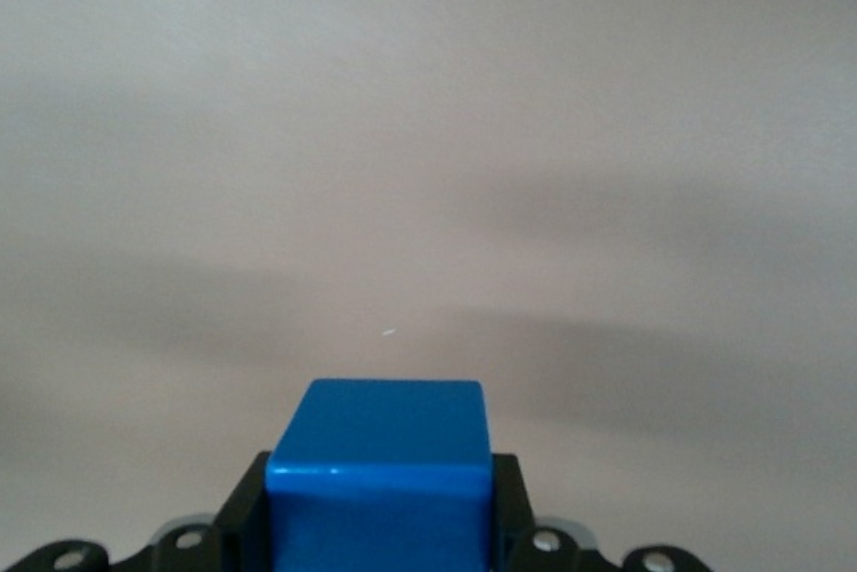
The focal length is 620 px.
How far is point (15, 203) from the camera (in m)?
0.329
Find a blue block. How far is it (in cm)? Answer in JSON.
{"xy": [380, 467], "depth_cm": 13.1}
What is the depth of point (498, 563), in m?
0.126
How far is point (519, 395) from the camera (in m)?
0.333
